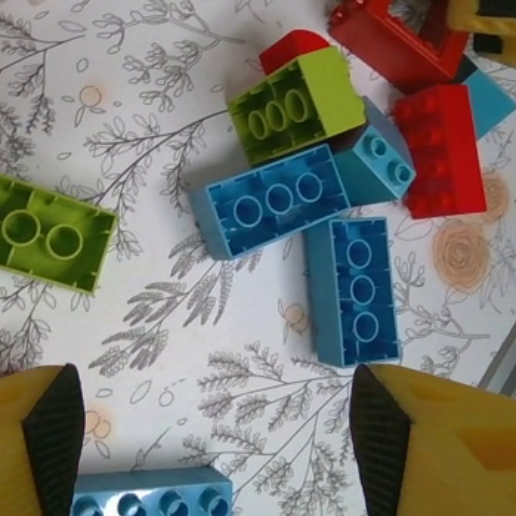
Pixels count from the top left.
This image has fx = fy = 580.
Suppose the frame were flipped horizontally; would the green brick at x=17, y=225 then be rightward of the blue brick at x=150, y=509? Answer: yes
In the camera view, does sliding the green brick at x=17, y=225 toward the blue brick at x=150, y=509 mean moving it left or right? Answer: right
